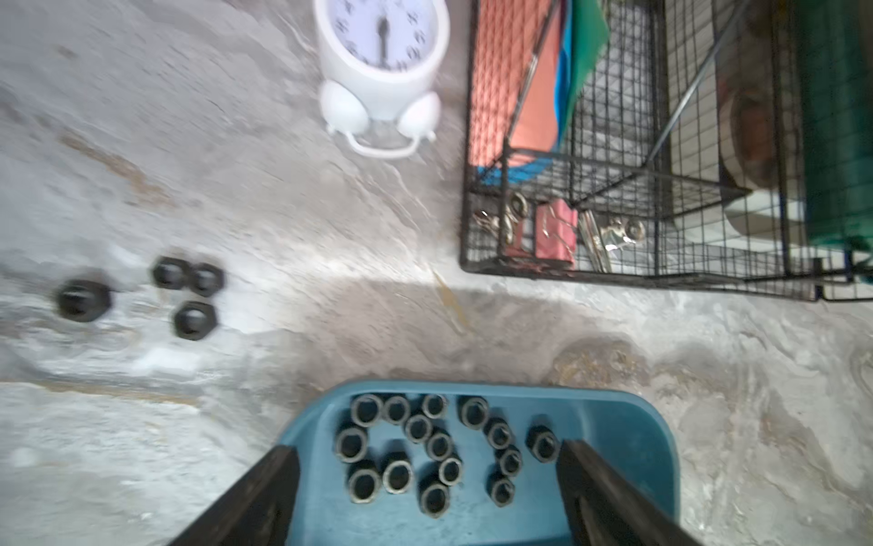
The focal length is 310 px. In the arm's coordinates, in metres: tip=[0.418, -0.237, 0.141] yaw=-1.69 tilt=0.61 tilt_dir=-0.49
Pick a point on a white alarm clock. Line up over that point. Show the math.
White alarm clock: pixel (383, 40)
Going straight down, the gripper lands at: (385, 372)
Gap right in the picture ~ -0.007 m
Gap up in the picture ~ 0.206 m
Picture right, in the arm's axes = (cos(yaw), sin(yaw)) = (cos(-1.69), sin(-1.69)) = (-0.119, -0.993)
Picture up, in the arm's axes = (-sin(yaw), cos(yaw)) = (0.993, -0.119)
Move = gap right * picture right + gap up * picture up = -0.007 * (-0.119, -0.993) + 0.206 * (0.993, -0.119) = (0.205, -0.018) m
Target = tip + move = (0.418, -0.237) + (0.205, -0.018) = (0.623, -0.255) m
Length of the move = sqrt(0.205**2 + (-0.018)**2) = 0.206 m
Lined up already (within 0.02 m)? 0.206 >= 0.02, so no
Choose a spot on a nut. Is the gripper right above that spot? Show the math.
Nut: pixel (171, 270)
Going straight down, the gripper lands at: (385, 372)
Gap right in the picture ~ -0.133 m
Gap up in the picture ~ 0.065 m
Picture right, in the arm's axes = (cos(yaw), sin(yaw)) = (cos(-1.69), sin(-1.69)) = (-0.119, -0.993)
Picture up, in the arm's axes = (-sin(yaw), cos(yaw)) = (0.993, -0.119)
Move = gap right * picture right + gap up * picture up = -0.133 * (-0.119, -0.993) + 0.065 * (0.993, -0.119) = (0.080, 0.124) m
Target = tip + move = (0.418, -0.237) + (0.080, 0.124) = (0.498, -0.113) m
Length of the move = sqrt(0.080**2 + 0.124**2) = 0.148 m
Lined up (within 0.02 m)? 0.148 >= 0.02, so no
